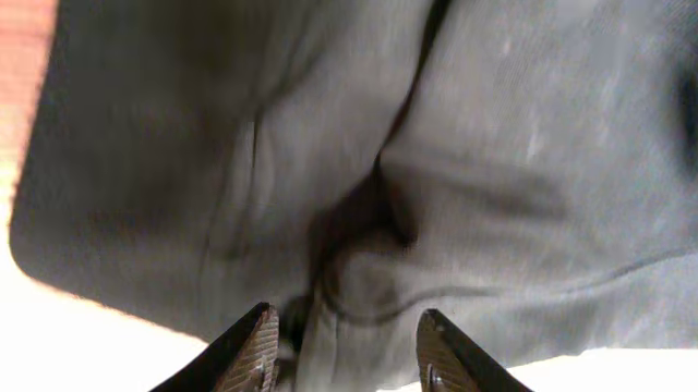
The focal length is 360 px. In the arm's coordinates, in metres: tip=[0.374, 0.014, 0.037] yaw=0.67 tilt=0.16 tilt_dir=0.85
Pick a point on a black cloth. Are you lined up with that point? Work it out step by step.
Black cloth: at (360, 271)
Where the gripper would land: (330, 244)
Offset right in the picture ≈ 0.010 m
Offset up in the picture ≈ -0.009 m
Picture right, in the arm's axes = (cos(yaw), sin(yaw)) = (cos(0.67), sin(0.67)) = (0.784, 0.621)
Picture up, in the arm's axes = (-sin(yaw), cos(yaw)) = (-0.621, 0.784)
Move = offset right × picture right + offset up × picture up = 0.010 × (0.784, 0.621) + (-0.009) × (-0.621, 0.784) = (0.013, -0.001) m
Goal = tip + move = (0.374, 0.014) + (0.013, -0.001) = (0.387, 0.013) m
Length of the move = √(0.013² + (-0.001)²) = 0.013 m
Lined up (within 0.02 m)? 0.013 < 0.02, so yes
